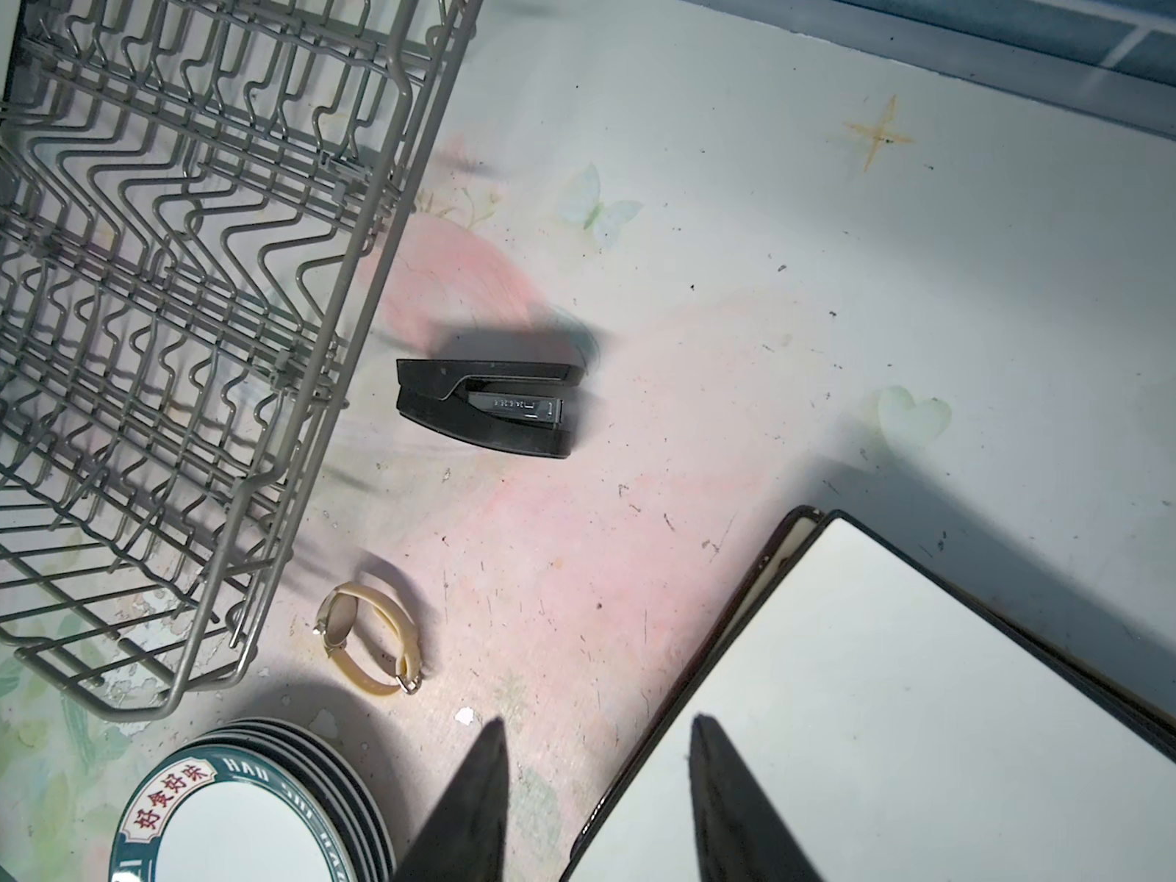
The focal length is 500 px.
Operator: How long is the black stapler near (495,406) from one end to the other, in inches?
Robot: 3.7 in
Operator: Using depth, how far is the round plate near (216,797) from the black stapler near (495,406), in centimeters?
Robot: 28.2 cm
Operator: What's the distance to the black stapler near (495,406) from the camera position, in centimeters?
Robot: 27.0 cm
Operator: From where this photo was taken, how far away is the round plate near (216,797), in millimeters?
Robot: 301 mm
